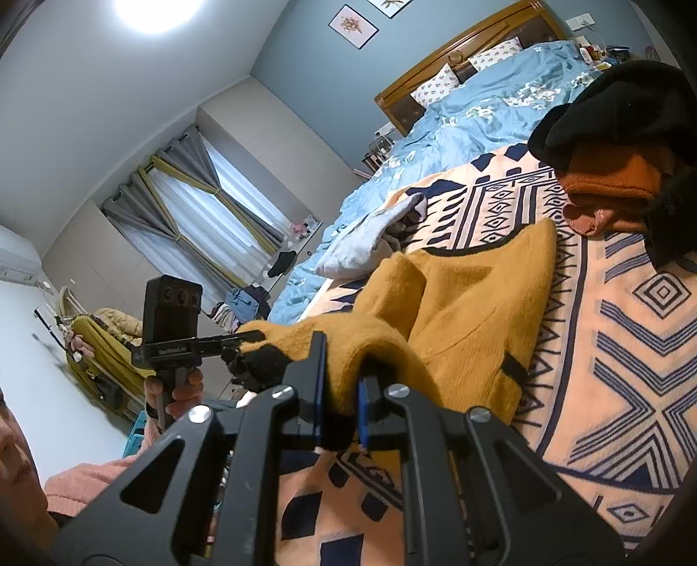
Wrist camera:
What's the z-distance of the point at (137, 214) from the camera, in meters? 2.176m.
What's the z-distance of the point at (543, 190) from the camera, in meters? 0.295m.
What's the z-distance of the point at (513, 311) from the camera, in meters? 0.197m.
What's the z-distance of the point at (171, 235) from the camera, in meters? 2.379m.
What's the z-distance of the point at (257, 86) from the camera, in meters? 2.627m.
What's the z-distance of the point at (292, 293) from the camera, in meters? 1.291m.
